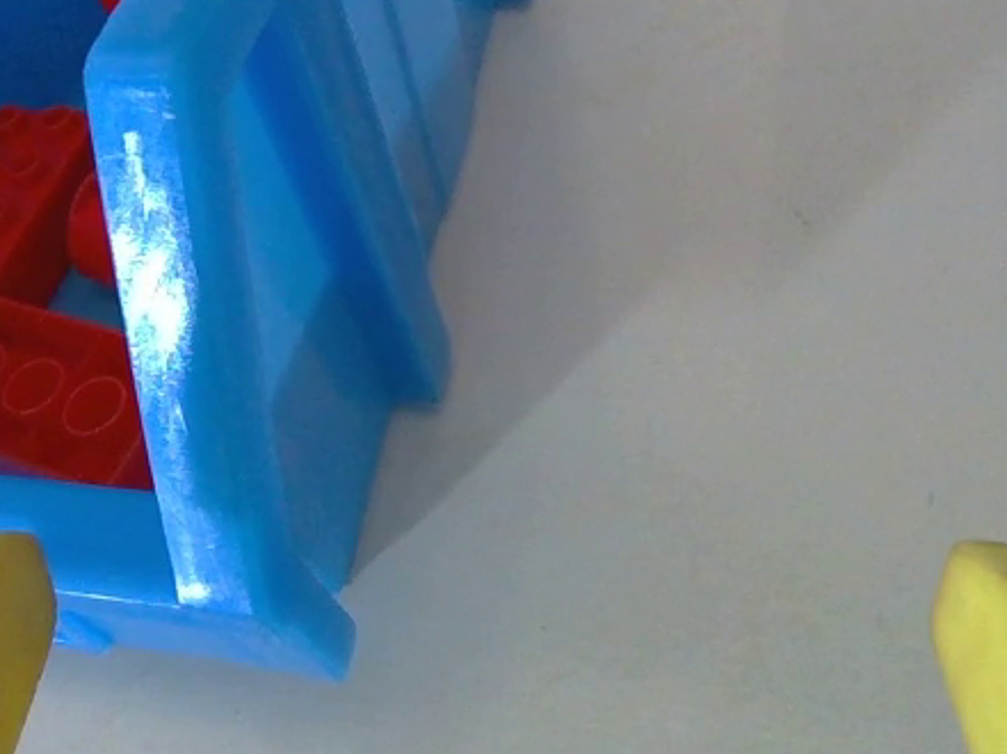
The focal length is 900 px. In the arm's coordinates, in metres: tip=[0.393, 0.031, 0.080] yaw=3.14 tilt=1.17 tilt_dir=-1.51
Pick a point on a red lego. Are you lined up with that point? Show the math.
Red lego: at (17, 387)
Going straight down, the gripper lands at: (559, 731)
Offset right in the image ≈ -0.104 m
Offset up in the image ≈ 0.061 m
Image right, in the arm's axes = (cos(yaw), sin(yaw)) = (cos(3.14), sin(3.14)) = (-1.000, 0.002)
Image up, in the arm's axes = (-sin(yaw), cos(yaw)) = (-0.002, -1.000)
Move = offset right * image right + offset up * image up = -0.104 * (-1.000, 0.002) + 0.061 * (-0.002, -1.000) = (0.104, -0.061) m
Goal = tip + move = (0.393, 0.031) + (0.104, -0.061) = (0.497, -0.030) m
Distance to move = sqrt(0.104^2 + (-0.061)^2) = 0.121 m
Lined up (within 0.02 m)? 0.121 >= 0.02, so no
